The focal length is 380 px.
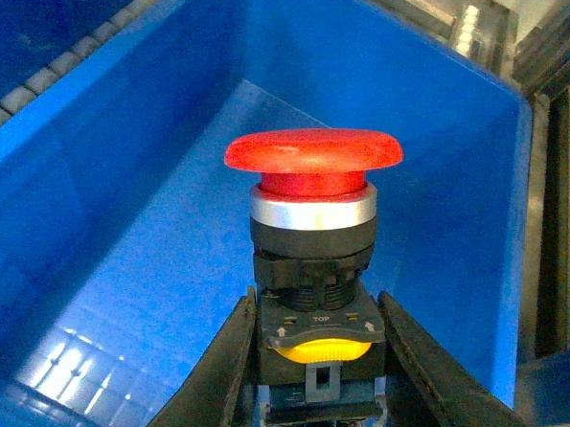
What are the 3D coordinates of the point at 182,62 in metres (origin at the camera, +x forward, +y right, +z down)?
(0.343, -0.092, -0.135)

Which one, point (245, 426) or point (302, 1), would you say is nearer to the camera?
point (245, 426)

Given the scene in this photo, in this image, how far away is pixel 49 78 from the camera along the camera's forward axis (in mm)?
433

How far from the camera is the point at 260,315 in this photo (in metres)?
0.09

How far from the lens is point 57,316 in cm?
30.0

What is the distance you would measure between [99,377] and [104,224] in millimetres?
134

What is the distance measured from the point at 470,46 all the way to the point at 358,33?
462mm

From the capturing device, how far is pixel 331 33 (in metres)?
0.42

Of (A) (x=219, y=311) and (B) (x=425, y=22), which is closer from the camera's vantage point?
(A) (x=219, y=311)

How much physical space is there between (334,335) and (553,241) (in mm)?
634

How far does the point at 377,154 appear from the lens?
0.08 metres

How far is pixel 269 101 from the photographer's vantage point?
509 mm

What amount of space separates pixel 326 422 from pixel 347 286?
0.03m

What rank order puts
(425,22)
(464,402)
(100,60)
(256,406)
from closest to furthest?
(464,402) → (256,406) → (100,60) → (425,22)

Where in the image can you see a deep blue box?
(123, 178)

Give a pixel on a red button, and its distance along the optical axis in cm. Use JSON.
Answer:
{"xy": [314, 154], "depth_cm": 7.4}

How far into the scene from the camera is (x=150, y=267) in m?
0.35

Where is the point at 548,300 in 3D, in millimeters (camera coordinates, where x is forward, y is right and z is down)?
(517, 362, 119)

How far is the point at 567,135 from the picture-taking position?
0.69m
